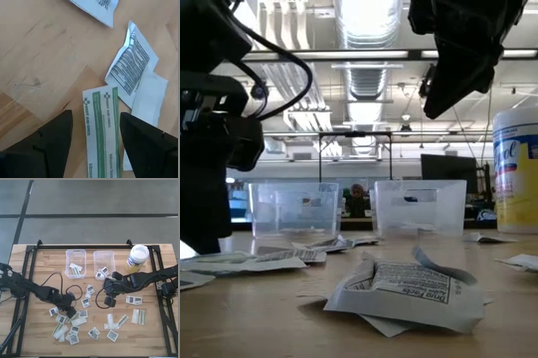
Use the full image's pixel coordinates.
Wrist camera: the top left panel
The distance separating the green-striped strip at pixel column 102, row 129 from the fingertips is 0.7 inches.
